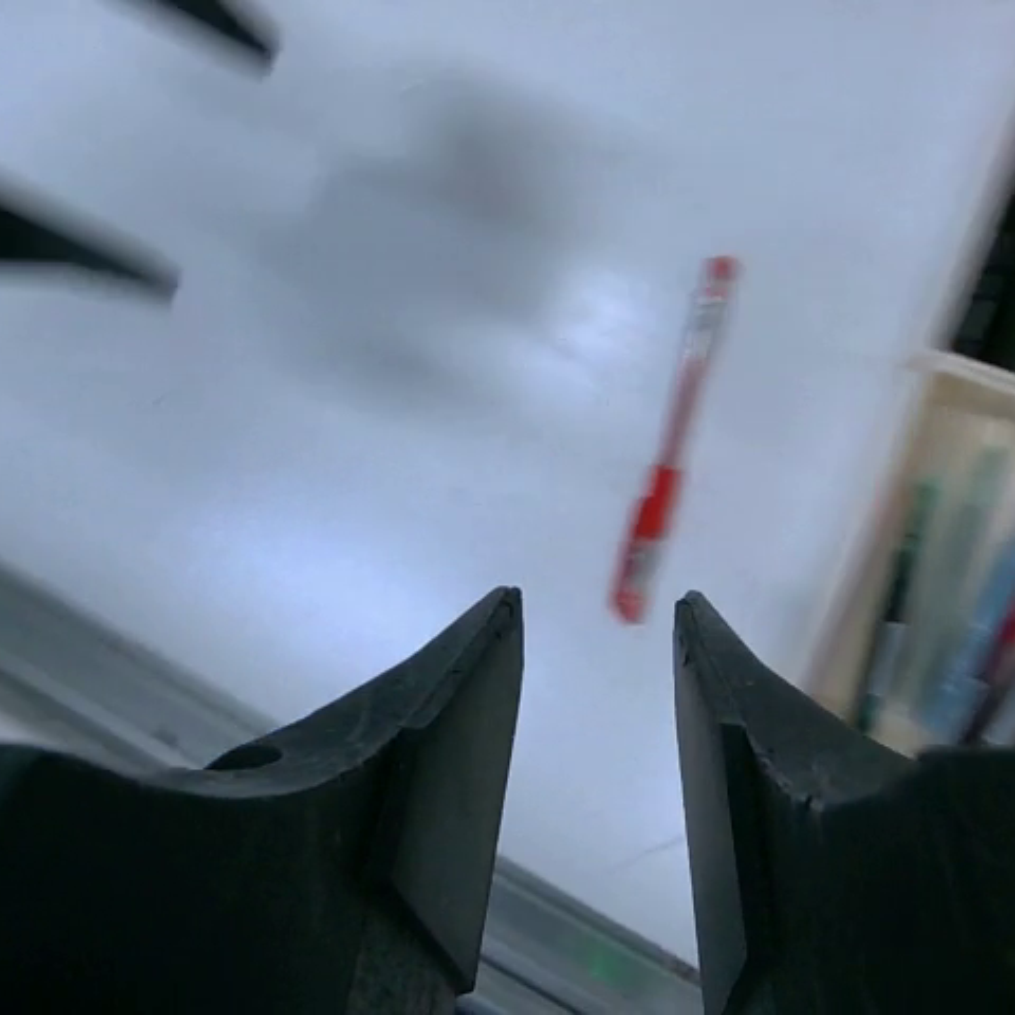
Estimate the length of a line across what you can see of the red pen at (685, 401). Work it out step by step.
Real size ≈ 14.9 cm
Endpoints: (623, 618), (727, 256)
Apparent size = sqrt((727 - 623)^2 + (618 - 256)^2) = 377 px
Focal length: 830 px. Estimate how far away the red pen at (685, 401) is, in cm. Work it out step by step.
Distance = focal length * real size / apparent size = 830 * 14.9 / 377 = 32.8 cm
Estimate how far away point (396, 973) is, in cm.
7.7
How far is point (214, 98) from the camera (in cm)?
35.0
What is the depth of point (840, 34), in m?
0.305
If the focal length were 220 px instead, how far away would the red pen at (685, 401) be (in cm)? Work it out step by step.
Distance = focal length * real size / apparent size = 220 * 14.9 / 377 = 8.7 cm
